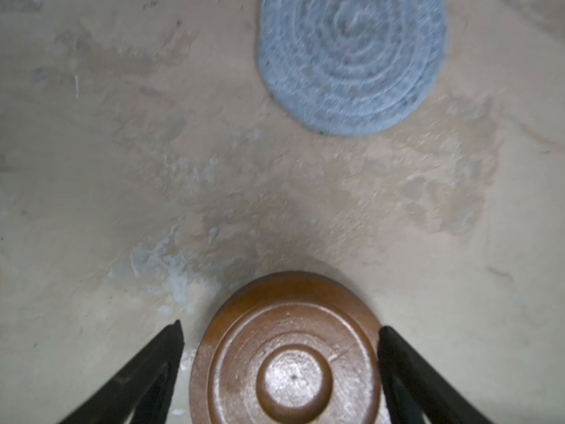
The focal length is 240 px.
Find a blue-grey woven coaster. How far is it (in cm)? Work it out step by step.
Location: (350, 58)
Edges: (259, 68), (440, 68)
Apparent size = 440 - 259 = 181 px
Real size: about 10.2 cm
Distance from the camera = focal length * real size / apparent size = 240 * 10.2 / 181 = 13.5 cm
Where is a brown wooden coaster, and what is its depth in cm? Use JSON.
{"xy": [286, 361], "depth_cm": 12.9}
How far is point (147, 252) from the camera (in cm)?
13.0
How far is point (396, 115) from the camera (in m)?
0.130
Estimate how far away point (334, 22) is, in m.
0.130
